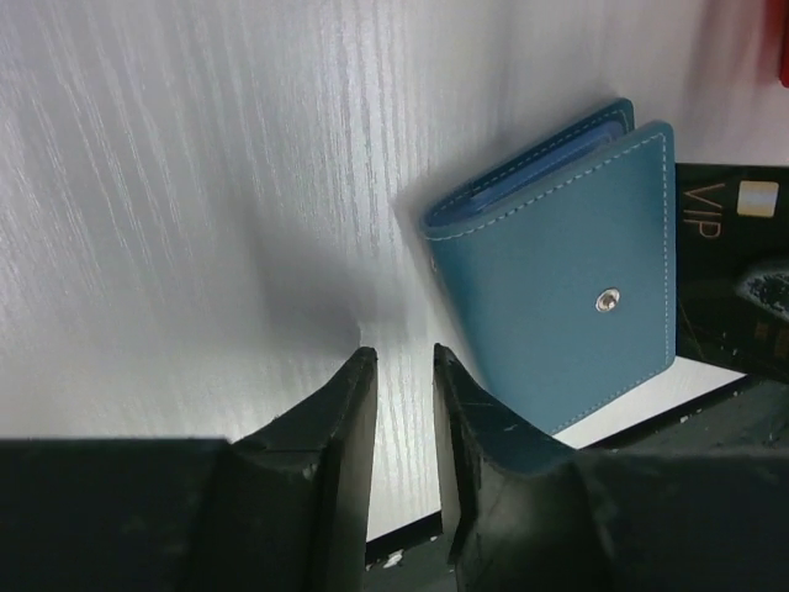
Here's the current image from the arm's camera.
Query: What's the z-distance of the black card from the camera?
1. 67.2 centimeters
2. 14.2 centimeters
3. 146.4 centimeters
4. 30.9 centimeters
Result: 2
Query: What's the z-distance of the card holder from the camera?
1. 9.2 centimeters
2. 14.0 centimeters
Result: 2
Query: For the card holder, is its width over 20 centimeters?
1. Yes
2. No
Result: 2
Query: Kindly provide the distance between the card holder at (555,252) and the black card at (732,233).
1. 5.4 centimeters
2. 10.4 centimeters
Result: 1
